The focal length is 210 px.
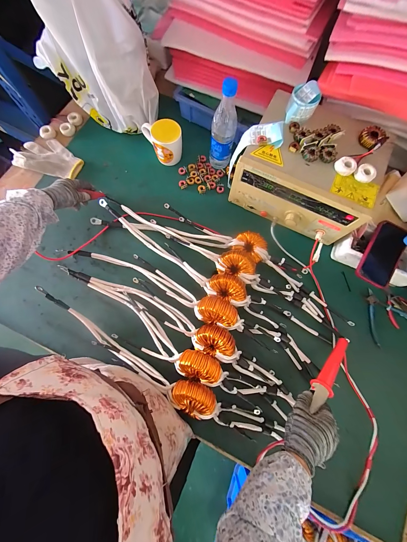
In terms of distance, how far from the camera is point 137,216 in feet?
1.998

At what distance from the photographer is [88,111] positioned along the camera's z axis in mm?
634

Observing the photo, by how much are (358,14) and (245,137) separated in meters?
0.270

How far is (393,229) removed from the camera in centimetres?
57.6

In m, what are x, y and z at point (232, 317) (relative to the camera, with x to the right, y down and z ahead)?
(0.065, 0.105, 0.476)

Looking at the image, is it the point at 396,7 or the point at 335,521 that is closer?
the point at 396,7

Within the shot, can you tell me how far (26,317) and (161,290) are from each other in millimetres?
343

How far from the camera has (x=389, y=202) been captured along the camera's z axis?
54.9 centimetres

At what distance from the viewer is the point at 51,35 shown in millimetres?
450

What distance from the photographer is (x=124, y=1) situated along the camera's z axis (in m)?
0.476

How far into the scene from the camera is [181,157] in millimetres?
679

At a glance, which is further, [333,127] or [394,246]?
[394,246]

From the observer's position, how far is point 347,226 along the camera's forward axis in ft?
1.680

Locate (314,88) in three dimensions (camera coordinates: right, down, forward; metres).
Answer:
(0.255, -0.418, 0.486)

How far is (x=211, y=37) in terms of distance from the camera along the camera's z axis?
1.893ft

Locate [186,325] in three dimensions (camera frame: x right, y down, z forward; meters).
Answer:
(-0.042, 0.136, 0.528)

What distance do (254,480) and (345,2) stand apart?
2.692ft

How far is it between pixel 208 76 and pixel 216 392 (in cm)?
83.5

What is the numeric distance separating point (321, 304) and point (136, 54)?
0.776m

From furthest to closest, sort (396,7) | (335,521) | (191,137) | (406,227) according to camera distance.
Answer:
(191,137) → (406,227) → (335,521) → (396,7)

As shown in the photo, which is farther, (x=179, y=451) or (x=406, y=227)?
(x=406, y=227)

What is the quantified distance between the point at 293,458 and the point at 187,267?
1.339ft

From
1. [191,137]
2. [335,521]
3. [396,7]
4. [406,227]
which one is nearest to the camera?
[396,7]
